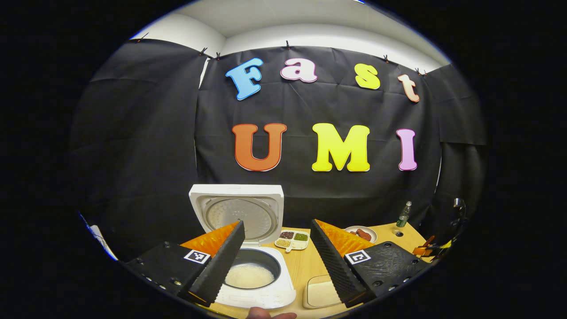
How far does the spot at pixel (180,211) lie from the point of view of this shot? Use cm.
60.9 centimetres.

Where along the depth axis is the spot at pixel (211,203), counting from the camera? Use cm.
28.0 centimetres.

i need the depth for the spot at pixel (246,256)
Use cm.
33.1 centimetres.

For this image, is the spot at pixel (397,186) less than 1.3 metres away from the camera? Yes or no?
Yes.

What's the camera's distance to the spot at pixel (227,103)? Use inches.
29.4 inches.

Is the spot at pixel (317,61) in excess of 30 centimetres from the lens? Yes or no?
Yes.

